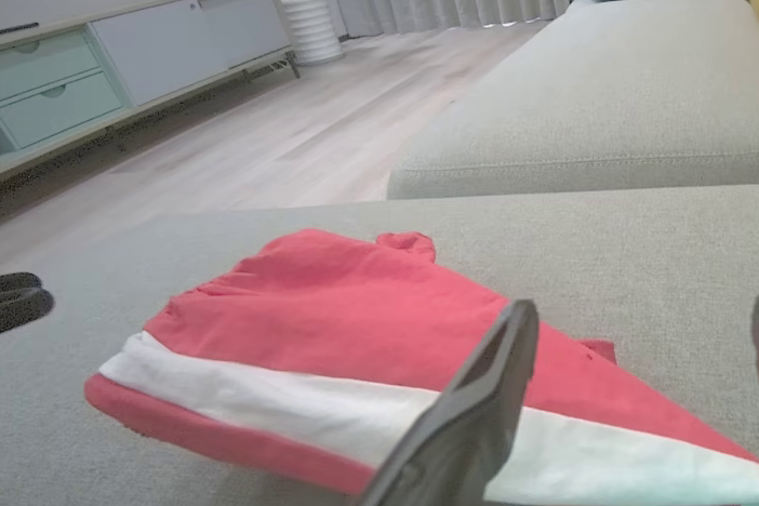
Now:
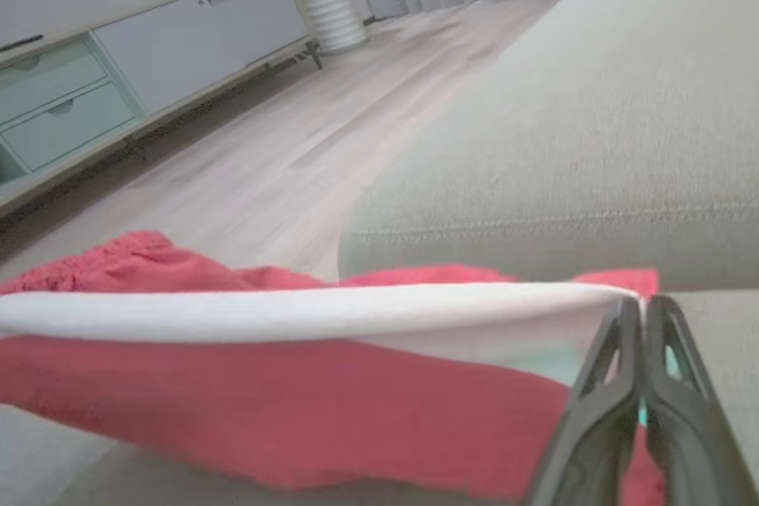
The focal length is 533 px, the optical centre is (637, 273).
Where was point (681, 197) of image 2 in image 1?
[640, 148]
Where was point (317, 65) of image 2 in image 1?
[295, 74]
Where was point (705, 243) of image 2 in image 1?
[654, 178]
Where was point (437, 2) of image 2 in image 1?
[412, 26]
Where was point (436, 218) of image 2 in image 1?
[470, 160]
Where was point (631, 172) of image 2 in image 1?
[608, 133]
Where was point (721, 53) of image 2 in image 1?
[670, 68]
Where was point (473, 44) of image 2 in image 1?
[449, 65]
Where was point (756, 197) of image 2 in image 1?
[687, 150]
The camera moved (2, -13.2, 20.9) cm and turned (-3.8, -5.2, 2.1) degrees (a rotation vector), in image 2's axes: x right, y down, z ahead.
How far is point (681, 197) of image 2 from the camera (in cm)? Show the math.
In image 1: (640, 148)
Lens distortion: small
Corrected for the turn = (640, 148) rotated by (3.8, 5.2, -2.1) degrees = (684, 108)
Shift in y = 108 - 197 = -89 px
Pixels from centre = 108 - 273 = -165 px
Depth = (focal length × move down - pixels from centre × move ahead) / shift = (533 × (-13.2) - (-165) × 20.9) / (-89) = (-7035.6 - (-3448.5)) / (-89) = -3587.1 / (-89) = 40.3 cm
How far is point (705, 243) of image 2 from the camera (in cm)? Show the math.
In image 1: (654, 178)
Lens distortion: small
Corrected for the turn = (654, 178) rotated by (3.8, 5.2, -2.1) degrees = (699, 139)
Shift in y = 139 - 243 = -104 px
Pixels from centre = 139 - 273 = -134 px
Depth = (focal length × move down - pixels from centre × move ahead) / shift = (533 × (-13.2) - (-134) × 20.9) / (-104) = (-7035.6 - (-2800.6)) / (-104) = -4235 / (-104) = 40.7 cm
